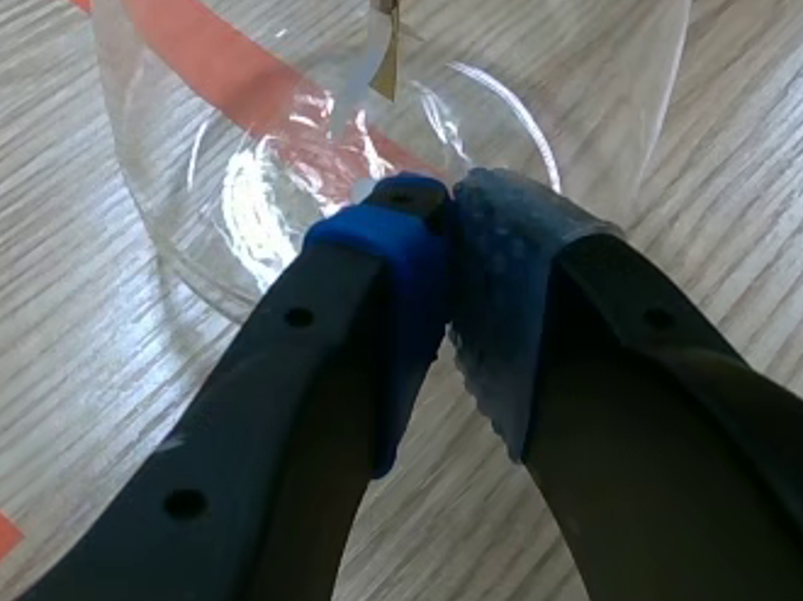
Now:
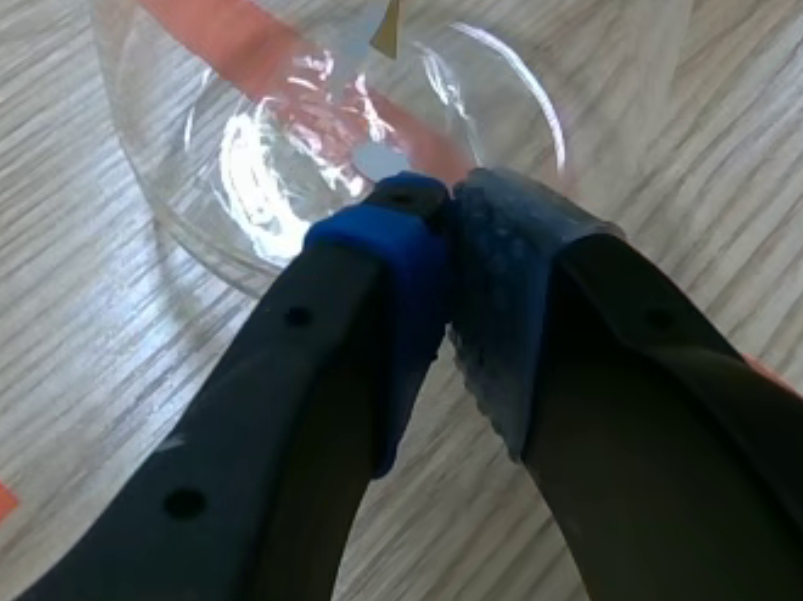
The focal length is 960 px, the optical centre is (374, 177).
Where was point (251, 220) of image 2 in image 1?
[253, 256]
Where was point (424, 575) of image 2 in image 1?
out of view
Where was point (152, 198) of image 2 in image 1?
[155, 235]
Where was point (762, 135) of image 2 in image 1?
[755, 172]
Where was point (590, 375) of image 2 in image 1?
on the gripper
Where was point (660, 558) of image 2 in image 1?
on the gripper
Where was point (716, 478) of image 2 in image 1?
on the gripper
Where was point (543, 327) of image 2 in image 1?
on the gripper
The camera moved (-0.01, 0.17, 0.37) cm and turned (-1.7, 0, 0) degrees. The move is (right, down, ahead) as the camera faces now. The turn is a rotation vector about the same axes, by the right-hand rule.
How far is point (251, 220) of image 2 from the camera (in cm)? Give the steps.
Same point in image 1: (253, 256)
Lens distortion: small
Without the rotation = (253, 256) rotated by (1.7, 0, 0) degrees = (253, 227)
Shift in y = 227 - 220 = 7 px, too small to triangulate
Depth ~ 17.2 cm
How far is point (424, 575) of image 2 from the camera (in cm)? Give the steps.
Same point in image 1: out of view, so can't triangulate
Depth ~ 14.3 cm
